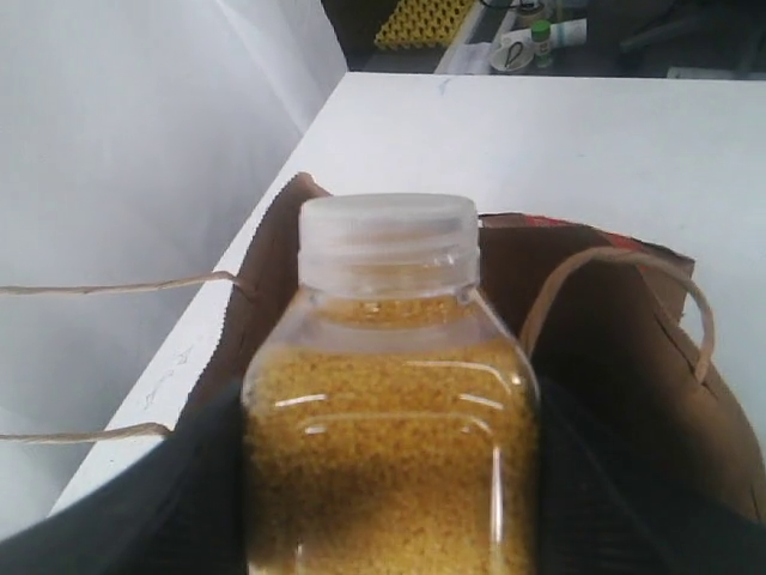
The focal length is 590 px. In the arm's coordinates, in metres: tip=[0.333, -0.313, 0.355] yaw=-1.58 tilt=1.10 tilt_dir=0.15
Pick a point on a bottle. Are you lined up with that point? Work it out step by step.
Bottle: at (390, 406)
Where the gripper would land, going straight down: below the image
Error right in the image ≈ 0.009 m
Error up in the image ≈ -0.013 m (measured in the arm's xy plane; from this camera angle, the point appears above the landing spot)
Image right, in the arm's axes = (cos(yaw), sin(yaw)) = (cos(-1.58), sin(-1.58)) = (-0.009, -1.000)
Image up, in the arm's axes = (-sin(yaw), cos(yaw)) = (1.000, -0.009)
Move = error right · image right + error up · image up = 0.009 · (-0.009, -1.000) + (-0.013) · (1.000, -0.009) = (-0.013, -0.009) m
Target = tip + move = (0.333, -0.313) + (-0.013, -0.009) = (0.320, -0.322) m
Distance to move = √((-0.013)² + (-0.009)²) = 0.016 m
Lined up (within 0.02 m)? 0.016 < 0.02, so yes
